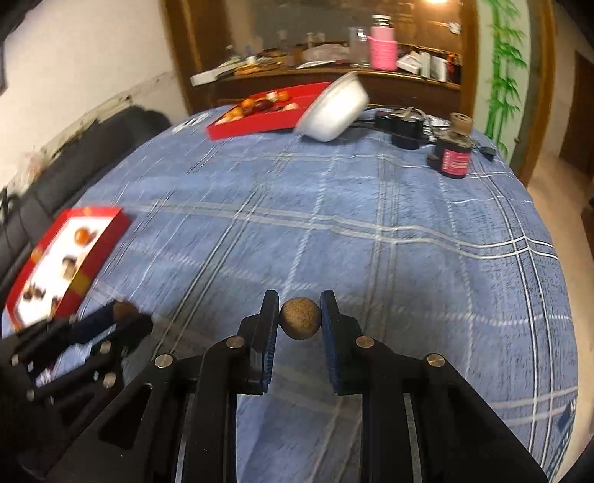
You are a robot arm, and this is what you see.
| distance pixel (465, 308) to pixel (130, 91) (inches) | 71 |
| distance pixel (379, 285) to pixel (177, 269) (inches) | 8 |
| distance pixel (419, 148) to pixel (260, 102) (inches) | 16 |
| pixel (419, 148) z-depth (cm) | 34 |
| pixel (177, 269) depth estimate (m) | 0.22 |
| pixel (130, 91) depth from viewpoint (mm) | 1001 |
